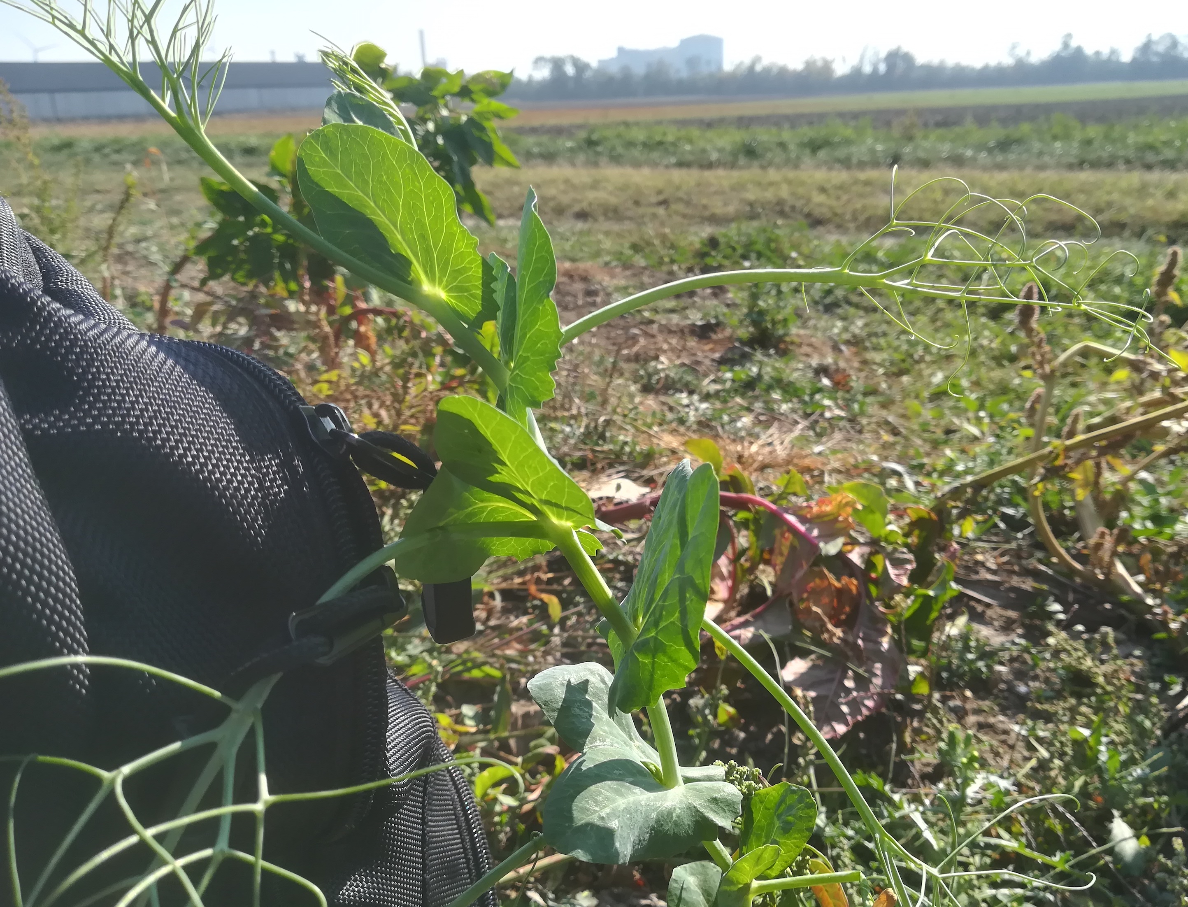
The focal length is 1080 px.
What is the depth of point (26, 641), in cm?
21.7
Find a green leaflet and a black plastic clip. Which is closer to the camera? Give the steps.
Green leaflet: at (670, 591), depth ~ 23.7 cm
Black plastic clip: at (371, 448), depth ~ 28.1 cm
Compare the depths: 23.7 < 28.1
Answer: green leaflet
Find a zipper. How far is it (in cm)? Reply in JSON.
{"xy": [348, 552], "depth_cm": 28.0}
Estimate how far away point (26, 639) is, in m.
0.22
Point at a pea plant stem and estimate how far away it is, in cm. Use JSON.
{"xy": [768, 277], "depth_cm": 28.5}
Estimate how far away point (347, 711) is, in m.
0.28
